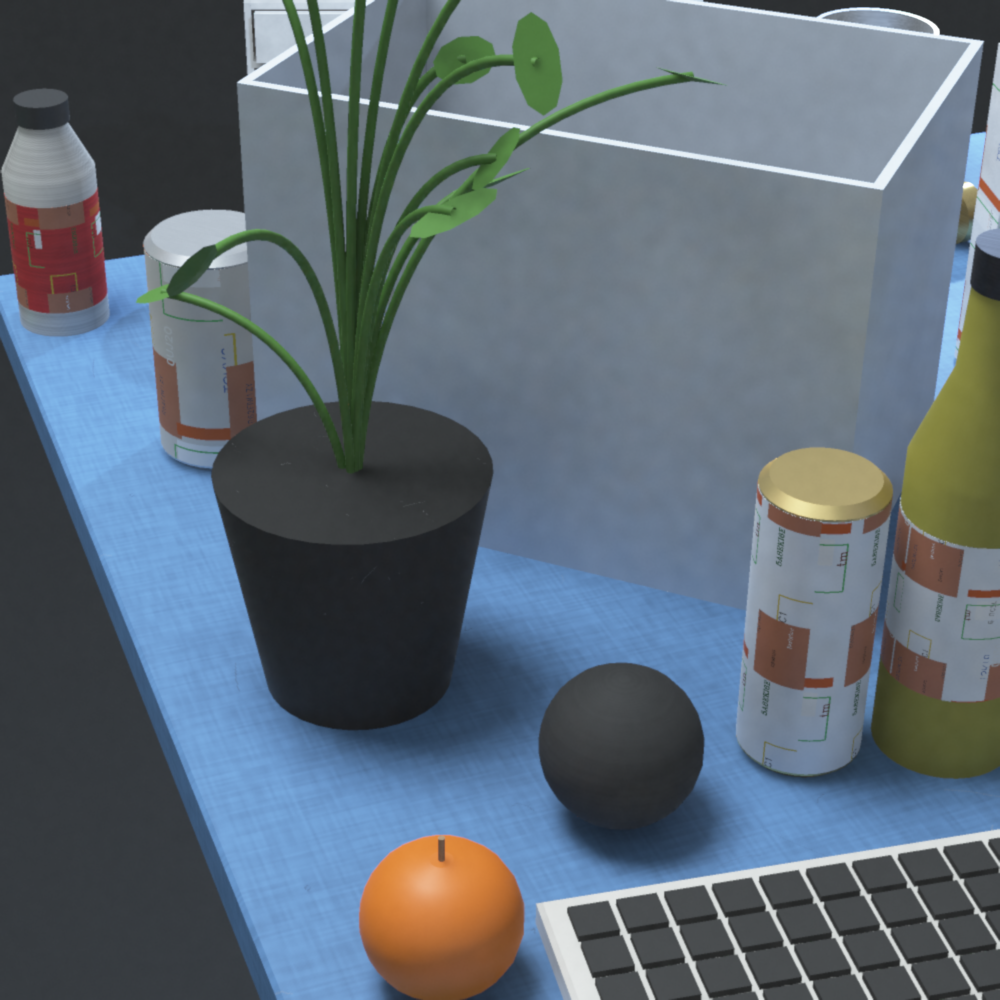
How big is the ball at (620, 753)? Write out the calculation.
Physical span ≈ 6.5 cm
Endpoints: (615, 828), (627, 663)
Span in the image = √((627 - 615)² + (828 - 663)²) = 165 px
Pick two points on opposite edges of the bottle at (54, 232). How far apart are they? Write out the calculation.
Physical span ≈ 14.2 cm
Endpoints: (39, 89), (66, 335)
Span in the image = √((66 - 39)² + (335 - 89)²) = 247 px
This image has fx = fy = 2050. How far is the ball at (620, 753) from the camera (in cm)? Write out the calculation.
Depth = focal length · physical span / span in the image = 2050 · 6.5 / 165 = 80.8 cm
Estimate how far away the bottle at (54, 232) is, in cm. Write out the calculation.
Depth = focal length · physical span / span in the image = 2050 · 14.2 / 247 = 117.9 cm
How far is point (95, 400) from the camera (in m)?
1.133
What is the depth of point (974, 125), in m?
3.942
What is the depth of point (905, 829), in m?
0.833
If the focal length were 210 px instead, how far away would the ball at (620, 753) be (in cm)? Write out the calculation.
Depth = focal length · physical span / span in the image = 210 · 6.5 / 165 = 8.3 cm
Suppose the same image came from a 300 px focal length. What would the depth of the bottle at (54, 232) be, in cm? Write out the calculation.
Depth = focal length · physical span / span in the image = 300 · 14.2 / 247 = 17.2 cm
